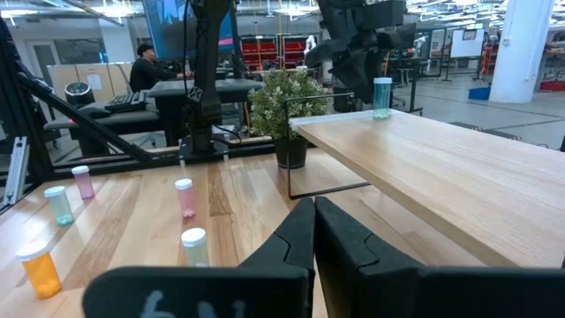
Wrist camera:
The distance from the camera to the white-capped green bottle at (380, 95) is 1.4 feet.
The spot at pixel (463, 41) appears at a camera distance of 13.4 feet.
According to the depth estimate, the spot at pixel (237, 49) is 3.1 feet from the camera.
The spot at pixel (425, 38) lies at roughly 13.2 feet from the camera.
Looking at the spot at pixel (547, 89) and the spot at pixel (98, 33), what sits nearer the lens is the spot at pixel (98, 33).
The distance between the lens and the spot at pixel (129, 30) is 12.2 feet.
